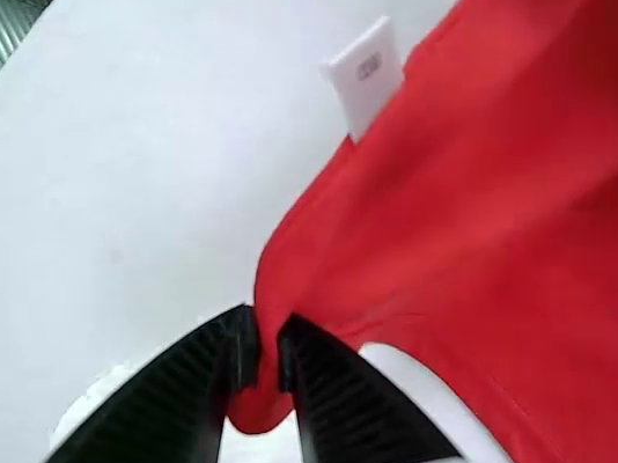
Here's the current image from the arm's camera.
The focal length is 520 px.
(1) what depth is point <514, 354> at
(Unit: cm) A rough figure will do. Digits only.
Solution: 21
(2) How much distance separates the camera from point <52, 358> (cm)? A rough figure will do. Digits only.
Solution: 35
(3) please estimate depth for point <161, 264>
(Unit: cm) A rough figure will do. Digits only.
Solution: 31
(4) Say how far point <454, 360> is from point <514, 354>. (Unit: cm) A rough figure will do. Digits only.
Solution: 2
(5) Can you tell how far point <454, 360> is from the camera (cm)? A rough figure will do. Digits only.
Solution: 22
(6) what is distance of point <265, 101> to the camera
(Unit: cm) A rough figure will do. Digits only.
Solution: 29
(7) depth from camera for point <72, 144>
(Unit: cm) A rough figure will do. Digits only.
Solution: 35
